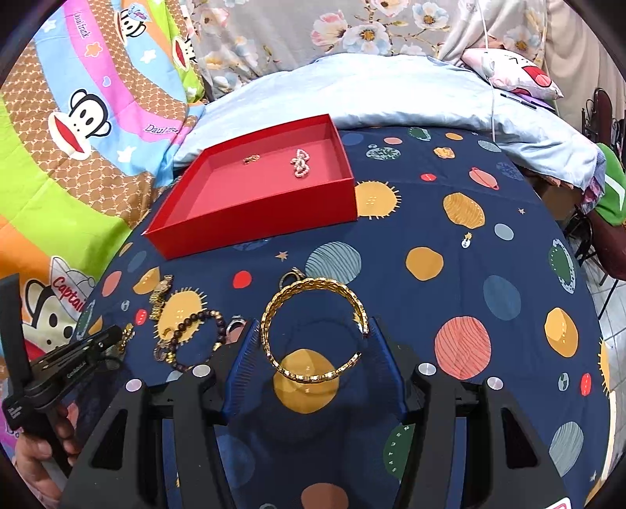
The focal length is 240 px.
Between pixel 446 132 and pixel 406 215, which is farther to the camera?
pixel 446 132

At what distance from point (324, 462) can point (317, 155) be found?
14.86 inches

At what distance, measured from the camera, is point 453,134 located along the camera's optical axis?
0.35 m

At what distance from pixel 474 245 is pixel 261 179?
290mm

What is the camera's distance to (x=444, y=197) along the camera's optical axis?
23.8cm

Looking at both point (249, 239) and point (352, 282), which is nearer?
point (352, 282)

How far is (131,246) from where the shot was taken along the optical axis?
0.33 metres

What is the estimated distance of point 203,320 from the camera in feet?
0.67

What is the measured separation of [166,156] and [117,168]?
0.421 ft

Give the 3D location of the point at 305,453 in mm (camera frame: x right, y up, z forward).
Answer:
(-6, -122, 121)

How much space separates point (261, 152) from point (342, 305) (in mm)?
337

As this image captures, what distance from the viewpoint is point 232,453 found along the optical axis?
0.13 metres

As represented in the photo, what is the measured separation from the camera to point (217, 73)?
85.8 centimetres

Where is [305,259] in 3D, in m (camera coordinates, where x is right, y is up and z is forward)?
(-0.008, 0.004, 0.223)

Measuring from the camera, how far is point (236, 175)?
373mm

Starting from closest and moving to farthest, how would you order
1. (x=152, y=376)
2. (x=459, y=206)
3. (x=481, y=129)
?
1. (x=152, y=376)
2. (x=459, y=206)
3. (x=481, y=129)

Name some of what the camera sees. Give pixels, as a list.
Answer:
- gold bangle (315, 329)

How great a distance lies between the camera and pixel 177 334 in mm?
195
